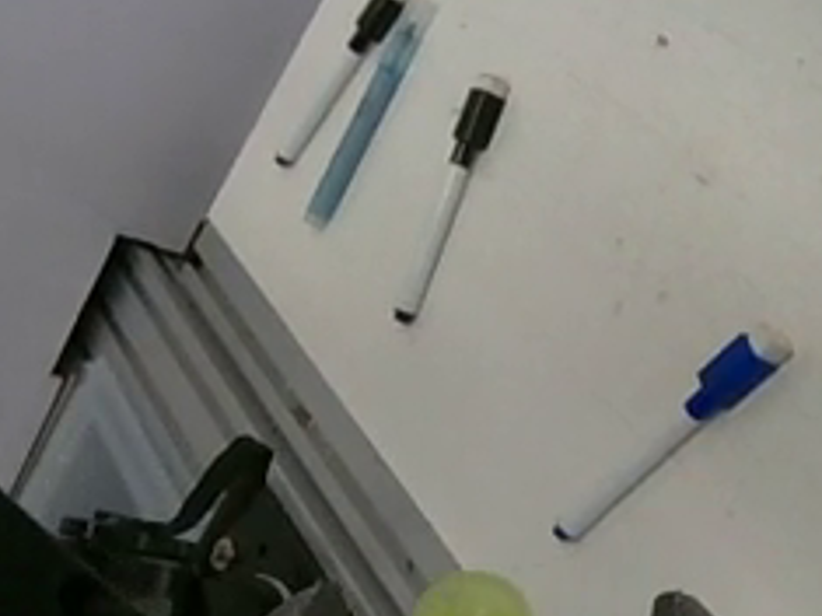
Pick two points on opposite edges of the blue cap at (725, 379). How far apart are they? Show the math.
Actual size ~ 4.0 cm
Edges: (688, 412), (778, 335)
Size in pixels = sqrt((778 - 688)**2 + (412 - 335)**2) = 118 px
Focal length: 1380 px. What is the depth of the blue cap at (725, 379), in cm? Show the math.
Depth = focal length * actual size / size in pixels = 1380 * 4.0 / 118 = 46.8 cm
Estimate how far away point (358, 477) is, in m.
0.603
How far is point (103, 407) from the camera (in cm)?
79.4
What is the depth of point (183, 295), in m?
0.772
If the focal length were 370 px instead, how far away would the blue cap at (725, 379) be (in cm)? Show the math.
Depth = focal length * actual size / size in pixels = 370 * 4.0 / 118 = 12.5 cm
